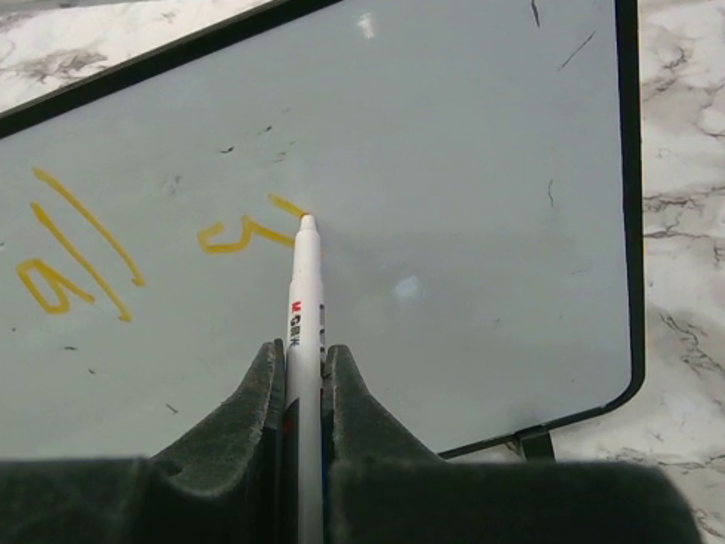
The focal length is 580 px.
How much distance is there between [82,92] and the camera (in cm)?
15.3

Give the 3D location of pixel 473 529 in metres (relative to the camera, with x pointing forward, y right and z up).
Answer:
(0.032, 0.006, -0.014)

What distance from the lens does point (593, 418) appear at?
286 millimetres

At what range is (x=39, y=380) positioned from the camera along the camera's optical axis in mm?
210

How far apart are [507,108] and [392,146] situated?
0.114 ft

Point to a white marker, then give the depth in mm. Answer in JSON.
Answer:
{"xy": [306, 301], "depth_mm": 157}

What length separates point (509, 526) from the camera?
32mm

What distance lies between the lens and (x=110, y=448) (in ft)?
0.78

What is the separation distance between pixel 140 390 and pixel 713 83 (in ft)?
1.19

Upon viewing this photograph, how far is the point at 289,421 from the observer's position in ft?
0.37

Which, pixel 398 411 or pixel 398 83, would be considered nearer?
pixel 398 83

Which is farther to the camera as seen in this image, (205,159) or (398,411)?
(398,411)

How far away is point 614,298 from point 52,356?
206 mm

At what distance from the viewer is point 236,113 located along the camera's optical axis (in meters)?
0.16

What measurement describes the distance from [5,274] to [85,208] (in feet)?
0.13

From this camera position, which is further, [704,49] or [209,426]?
[704,49]

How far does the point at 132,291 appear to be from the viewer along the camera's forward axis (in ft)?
0.63

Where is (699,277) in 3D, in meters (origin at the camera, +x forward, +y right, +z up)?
(0.305, 0.174, -0.003)
